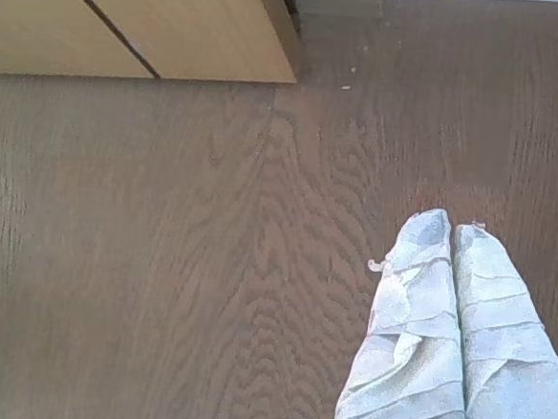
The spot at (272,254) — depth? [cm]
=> 67.4 cm
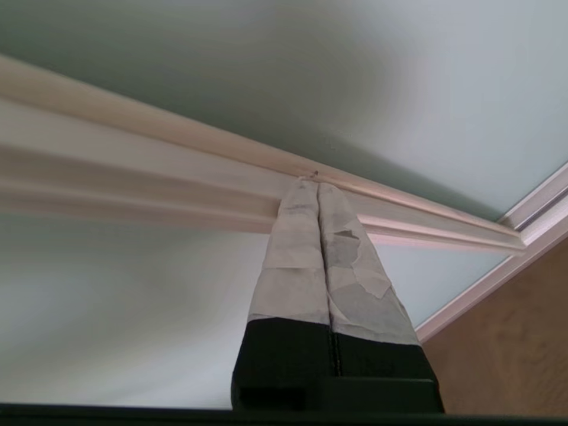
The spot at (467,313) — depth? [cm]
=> 57.3 cm
